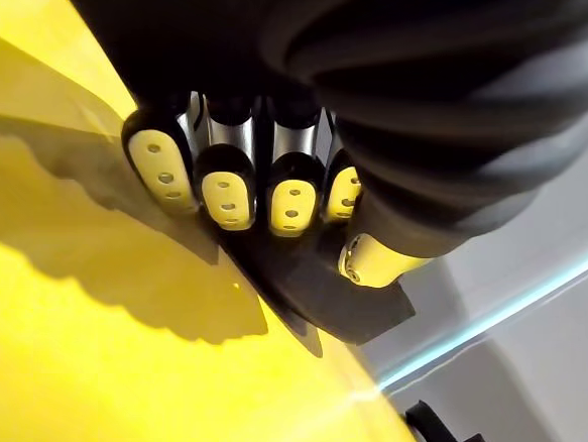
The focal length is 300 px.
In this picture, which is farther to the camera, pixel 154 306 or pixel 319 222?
pixel 319 222

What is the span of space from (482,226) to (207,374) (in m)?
0.07

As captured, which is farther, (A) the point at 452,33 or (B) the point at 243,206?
(B) the point at 243,206

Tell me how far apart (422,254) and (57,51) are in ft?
0.43

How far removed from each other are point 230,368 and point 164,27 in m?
0.07

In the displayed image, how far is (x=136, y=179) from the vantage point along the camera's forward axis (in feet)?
0.27

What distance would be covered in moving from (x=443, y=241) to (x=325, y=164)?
0.141ft

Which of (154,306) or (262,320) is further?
(262,320)

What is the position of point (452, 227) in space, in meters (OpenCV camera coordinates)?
(0.041, 0.002, 0.078)

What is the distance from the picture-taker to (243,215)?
0.315 ft

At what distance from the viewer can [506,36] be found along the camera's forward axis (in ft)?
0.12

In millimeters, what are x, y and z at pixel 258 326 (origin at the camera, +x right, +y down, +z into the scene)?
(-10, 31, 87)

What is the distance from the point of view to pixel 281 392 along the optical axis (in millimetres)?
76

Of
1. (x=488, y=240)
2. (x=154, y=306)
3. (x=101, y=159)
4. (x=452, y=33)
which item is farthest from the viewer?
(x=488, y=240)

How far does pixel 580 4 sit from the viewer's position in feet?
0.12

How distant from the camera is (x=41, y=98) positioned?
0.08 meters

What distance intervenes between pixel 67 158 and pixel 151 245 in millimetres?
27

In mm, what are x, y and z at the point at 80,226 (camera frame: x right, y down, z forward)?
(-43, 1, 62)

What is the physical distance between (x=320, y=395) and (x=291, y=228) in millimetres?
55

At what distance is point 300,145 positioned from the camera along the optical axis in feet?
0.28

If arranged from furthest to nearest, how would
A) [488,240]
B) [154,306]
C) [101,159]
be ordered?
[488,240] → [101,159] → [154,306]

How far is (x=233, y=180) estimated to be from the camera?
0.08 m

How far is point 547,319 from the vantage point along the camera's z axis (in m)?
0.75
